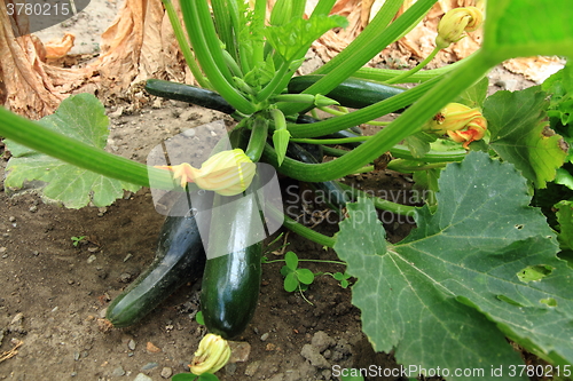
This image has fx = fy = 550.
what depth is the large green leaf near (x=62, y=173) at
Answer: Approximately 71.8 centimeters
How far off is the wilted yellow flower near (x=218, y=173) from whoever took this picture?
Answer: Approximately 62.7 centimeters
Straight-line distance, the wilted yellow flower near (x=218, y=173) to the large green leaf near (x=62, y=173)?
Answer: Approximately 23.4 centimeters
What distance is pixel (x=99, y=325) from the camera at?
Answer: Approximately 67.7 centimeters
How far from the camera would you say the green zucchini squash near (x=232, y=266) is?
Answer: Approximately 66.0 centimeters
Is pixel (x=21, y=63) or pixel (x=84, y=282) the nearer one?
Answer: Pixel (x=84, y=282)
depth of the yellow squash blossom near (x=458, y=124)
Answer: Approximately 71.9 centimeters
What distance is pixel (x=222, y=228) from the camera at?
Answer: Approximately 68.7 centimeters
